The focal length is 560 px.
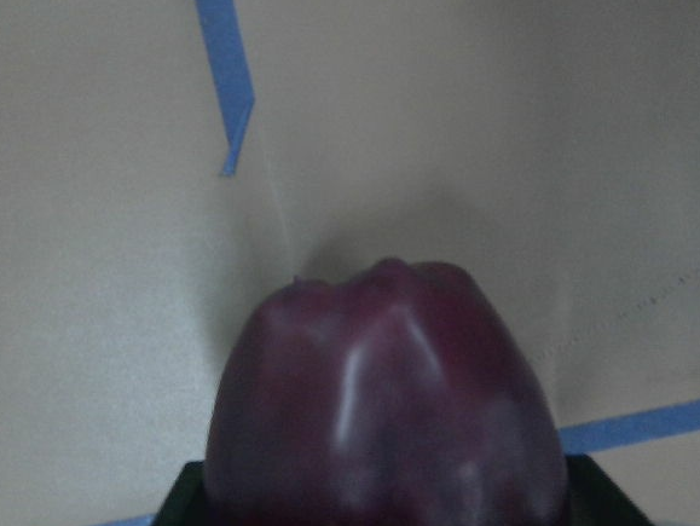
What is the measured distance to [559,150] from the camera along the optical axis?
0.158 metres

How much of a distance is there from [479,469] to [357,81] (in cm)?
10.3

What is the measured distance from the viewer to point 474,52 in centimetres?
15.4

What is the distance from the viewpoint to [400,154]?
0.516 ft

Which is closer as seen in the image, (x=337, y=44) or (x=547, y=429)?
(x=547, y=429)

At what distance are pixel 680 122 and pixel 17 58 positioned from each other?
183 mm

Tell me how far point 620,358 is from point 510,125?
0.076 meters

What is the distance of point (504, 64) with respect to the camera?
15.4cm

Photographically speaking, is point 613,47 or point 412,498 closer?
point 412,498

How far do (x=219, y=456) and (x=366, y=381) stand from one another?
0.041 metres

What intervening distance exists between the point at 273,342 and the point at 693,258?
12.2 centimetres

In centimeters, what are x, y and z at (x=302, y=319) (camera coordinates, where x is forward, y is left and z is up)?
(13.3, 1.1, -1.4)

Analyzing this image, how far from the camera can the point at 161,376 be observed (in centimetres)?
16.6

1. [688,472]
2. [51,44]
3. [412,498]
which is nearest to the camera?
[412,498]

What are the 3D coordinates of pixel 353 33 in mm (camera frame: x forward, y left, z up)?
(152, -1, 62)

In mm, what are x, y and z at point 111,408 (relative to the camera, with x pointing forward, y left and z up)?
(167, 71, -44)

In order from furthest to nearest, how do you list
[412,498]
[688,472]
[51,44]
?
1. [688,472]
2. [51,44]
3. [412,498]

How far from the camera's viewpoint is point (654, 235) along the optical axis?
162mm

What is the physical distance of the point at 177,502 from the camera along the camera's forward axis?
0.122 meters

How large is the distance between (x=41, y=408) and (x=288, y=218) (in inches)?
3.71

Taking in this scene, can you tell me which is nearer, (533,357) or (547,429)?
(547,429)

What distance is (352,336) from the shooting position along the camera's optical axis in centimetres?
12.6

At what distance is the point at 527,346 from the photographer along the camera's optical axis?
0.166 metres
